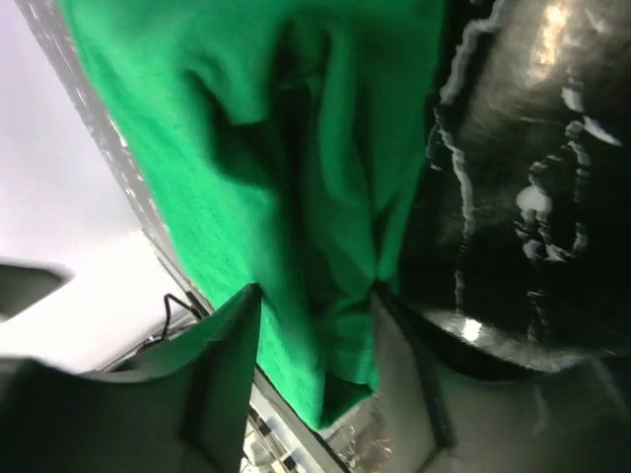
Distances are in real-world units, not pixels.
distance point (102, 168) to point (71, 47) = 36.4cm
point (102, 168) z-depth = 69.4cm
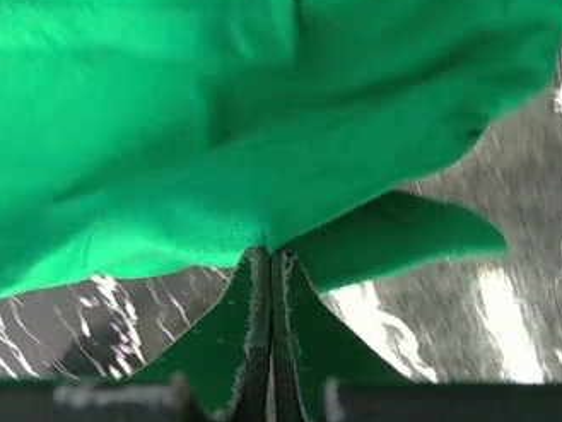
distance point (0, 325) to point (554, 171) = 43.3cm
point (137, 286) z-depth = 39.8cm
